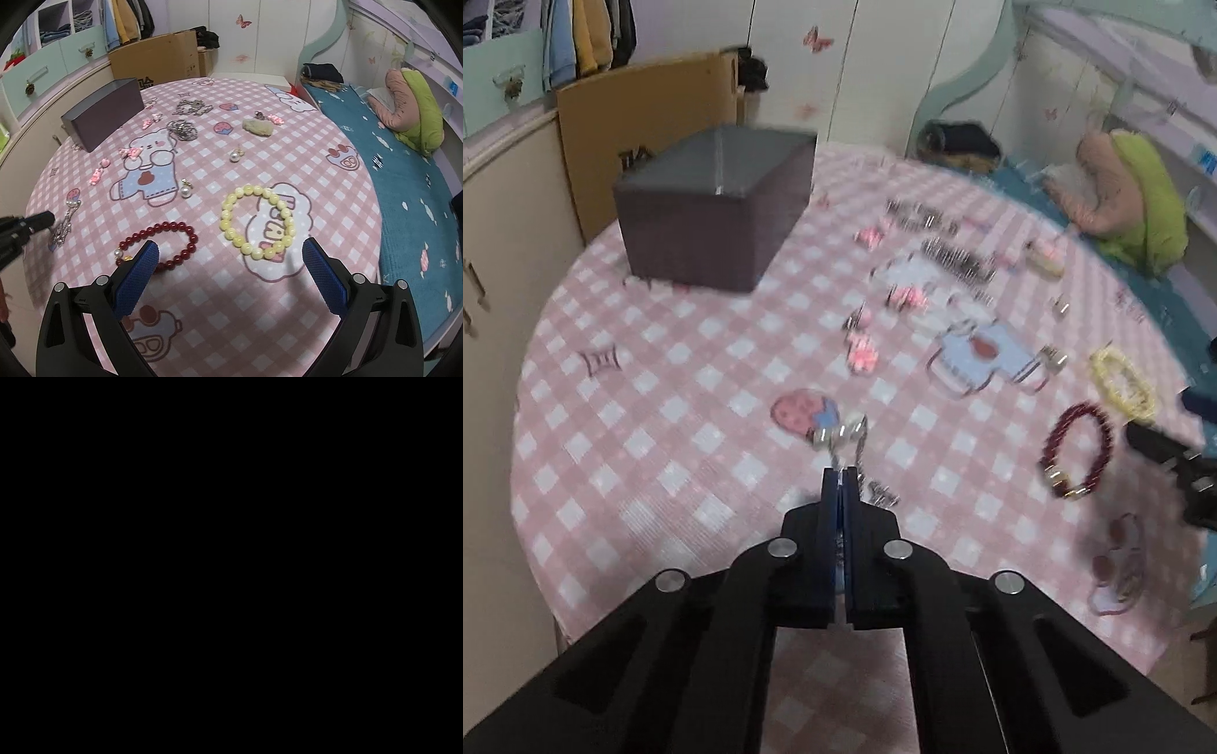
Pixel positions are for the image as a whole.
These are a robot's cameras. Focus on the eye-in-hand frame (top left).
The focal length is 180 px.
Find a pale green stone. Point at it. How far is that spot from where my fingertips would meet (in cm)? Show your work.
Where the fingertips would meet: pixel (229, 242), depth: about 12.9 cm
Pale green stone: pixel (258, 127), depth: about 22.8 cm
Ahead = object depth - fingertip depth = 22.8 - 12.9 = 9.9 cm
Right of the fingertips: about 3.9 cm
Down from the fingertips: about -12.5 cm
Distance = sqrt(ahead^2 + right^2 + down^2) = sqrt(9.9^2 + 3.9^2 + (-12.5)^2) = 16.4 cm
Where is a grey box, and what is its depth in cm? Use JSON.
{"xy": [104, 112], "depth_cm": 21.7}
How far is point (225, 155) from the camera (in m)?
0.20
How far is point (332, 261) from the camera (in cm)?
7.8
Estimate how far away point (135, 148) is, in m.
0.22
